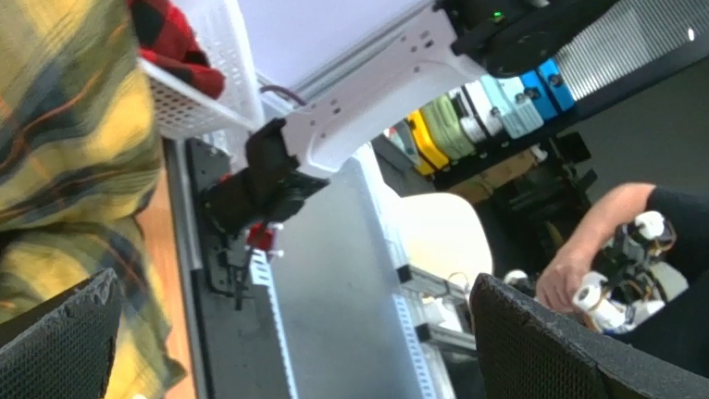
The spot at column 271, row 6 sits 843 millimetres from the camera.
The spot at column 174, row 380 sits 517 millimetres from the camera.
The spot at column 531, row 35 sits 473 millimetres from the camera.
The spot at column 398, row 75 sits 527 millimetres from the camera.
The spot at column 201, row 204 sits 665 millimetres from the camera.
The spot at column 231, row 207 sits 643 millimetres from the camera.
